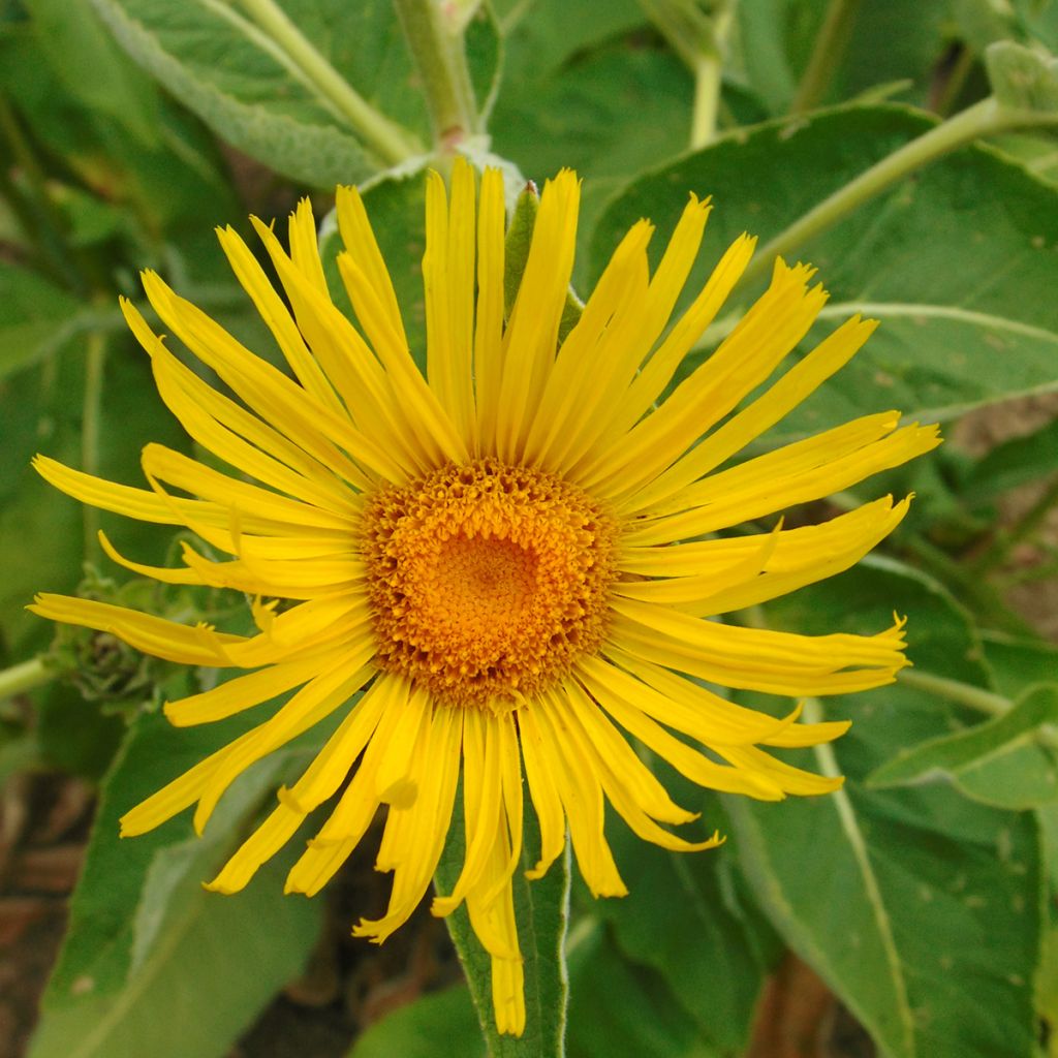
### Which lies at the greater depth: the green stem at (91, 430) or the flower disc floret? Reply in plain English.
Looks like the green stem.

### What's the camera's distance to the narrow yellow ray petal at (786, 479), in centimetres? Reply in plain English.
Roughly 12.9 centimetres from the viewpoint.

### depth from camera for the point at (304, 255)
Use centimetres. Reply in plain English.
The point at (304, 255) sits about 12.3 centimetres away.

